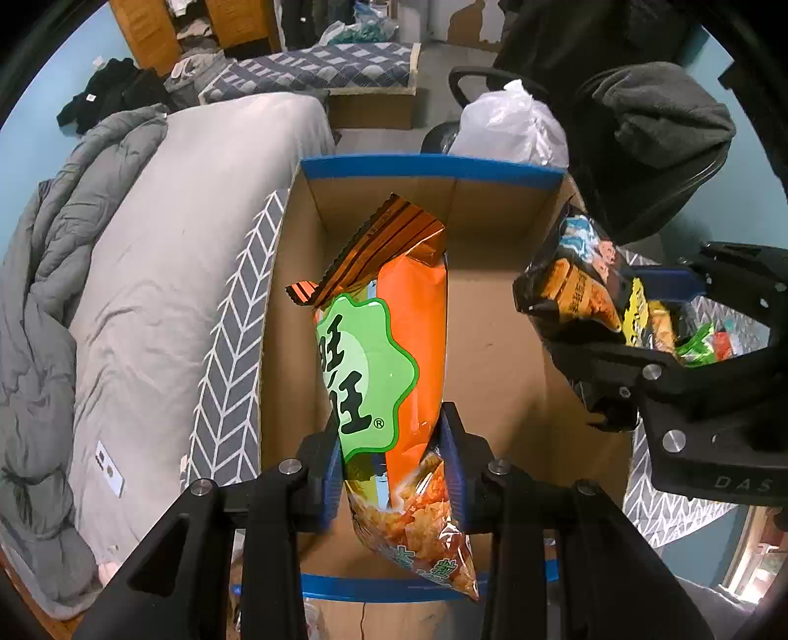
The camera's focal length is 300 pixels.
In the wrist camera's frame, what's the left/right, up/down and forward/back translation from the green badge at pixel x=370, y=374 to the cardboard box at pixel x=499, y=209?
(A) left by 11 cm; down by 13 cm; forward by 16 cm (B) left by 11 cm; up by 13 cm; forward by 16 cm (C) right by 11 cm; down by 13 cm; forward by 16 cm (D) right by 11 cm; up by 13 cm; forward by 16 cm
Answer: (D) right by 11 cm; up by 13 cm; forward by 16 cm
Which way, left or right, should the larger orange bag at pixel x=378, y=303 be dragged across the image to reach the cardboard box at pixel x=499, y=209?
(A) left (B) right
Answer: (B) right
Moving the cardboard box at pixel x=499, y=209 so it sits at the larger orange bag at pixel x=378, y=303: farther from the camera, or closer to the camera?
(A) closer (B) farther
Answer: (A) closer
